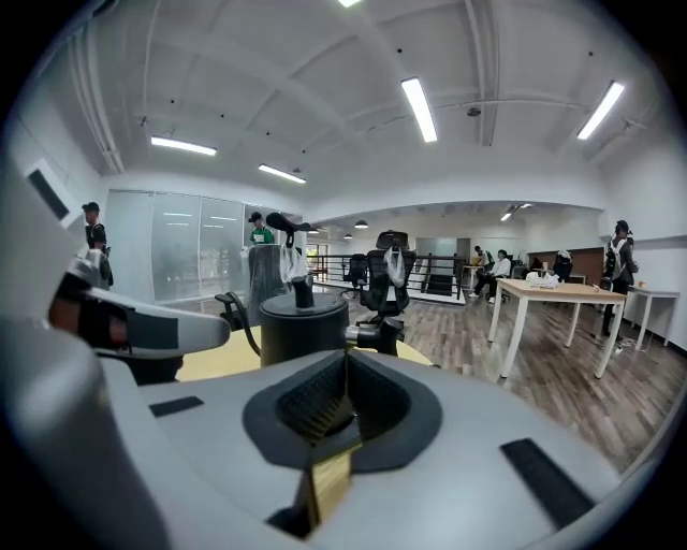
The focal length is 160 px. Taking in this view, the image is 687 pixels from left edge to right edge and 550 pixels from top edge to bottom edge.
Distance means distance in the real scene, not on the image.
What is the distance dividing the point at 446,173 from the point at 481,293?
361.2 cm

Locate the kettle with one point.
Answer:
(303, 328)

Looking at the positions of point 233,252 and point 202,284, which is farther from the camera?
point 233,252

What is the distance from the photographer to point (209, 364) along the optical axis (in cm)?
28.4

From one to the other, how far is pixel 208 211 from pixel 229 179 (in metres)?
1.124

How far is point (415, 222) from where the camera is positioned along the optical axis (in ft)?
19.714

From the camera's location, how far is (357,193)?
4.679 meters

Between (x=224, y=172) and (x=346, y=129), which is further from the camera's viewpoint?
(x=224, y=172)

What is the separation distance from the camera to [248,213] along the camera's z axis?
4.446 m

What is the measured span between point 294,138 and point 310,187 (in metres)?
2.365

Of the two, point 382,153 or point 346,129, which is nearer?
point 346,129

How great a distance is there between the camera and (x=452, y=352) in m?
1.512

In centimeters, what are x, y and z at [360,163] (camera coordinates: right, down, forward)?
(48.3, -326.8, 442.9)

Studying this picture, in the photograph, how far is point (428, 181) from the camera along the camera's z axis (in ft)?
11.291

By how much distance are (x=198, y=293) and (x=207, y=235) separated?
1.601 meters

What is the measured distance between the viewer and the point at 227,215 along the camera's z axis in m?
3.954

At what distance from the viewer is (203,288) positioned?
3609mm

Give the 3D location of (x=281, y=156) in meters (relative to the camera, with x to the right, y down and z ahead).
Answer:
(-1.864, -3.407, 4.073)
